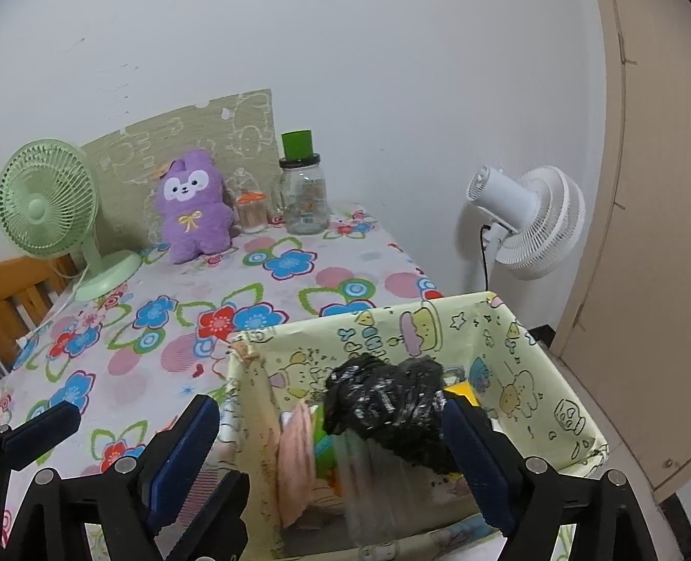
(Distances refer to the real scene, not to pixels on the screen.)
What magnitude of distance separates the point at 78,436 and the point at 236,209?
1.576ft

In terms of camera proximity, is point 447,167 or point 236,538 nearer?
point 236,538

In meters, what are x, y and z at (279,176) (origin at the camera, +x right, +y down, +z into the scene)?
(-0.140, -0.229, 0.654)

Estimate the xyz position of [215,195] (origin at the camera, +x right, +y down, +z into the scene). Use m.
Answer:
(-0.240, -0.164, 0.545)

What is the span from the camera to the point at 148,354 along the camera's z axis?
0.334 m

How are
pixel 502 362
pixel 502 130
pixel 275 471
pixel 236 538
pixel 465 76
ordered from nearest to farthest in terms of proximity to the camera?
pixel 236 538
pixel 275 471
pixel 502 362
pixel 465 76
pixel 502 130

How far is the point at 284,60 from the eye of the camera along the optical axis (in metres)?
0.527

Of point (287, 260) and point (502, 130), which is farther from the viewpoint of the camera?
point (502, 130)

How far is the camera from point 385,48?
1.811 feet

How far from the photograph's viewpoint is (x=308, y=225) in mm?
569

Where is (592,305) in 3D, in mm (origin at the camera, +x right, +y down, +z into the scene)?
(968, 67, 961)

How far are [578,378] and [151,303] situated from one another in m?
1.521

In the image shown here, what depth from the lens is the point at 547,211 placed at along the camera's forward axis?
581 mm

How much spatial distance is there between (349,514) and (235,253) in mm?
482

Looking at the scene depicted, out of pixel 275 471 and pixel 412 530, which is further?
pixel 275 471

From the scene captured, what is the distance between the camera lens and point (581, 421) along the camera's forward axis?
0.416 ft

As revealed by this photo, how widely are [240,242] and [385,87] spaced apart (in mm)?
457

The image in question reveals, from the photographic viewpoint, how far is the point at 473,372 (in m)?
0.246

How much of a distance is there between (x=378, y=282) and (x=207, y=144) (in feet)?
1.514

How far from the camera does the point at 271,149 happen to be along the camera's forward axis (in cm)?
62.1

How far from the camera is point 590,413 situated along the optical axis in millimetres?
921

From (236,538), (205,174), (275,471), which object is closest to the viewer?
(236,538)

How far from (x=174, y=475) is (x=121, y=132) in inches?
27.95
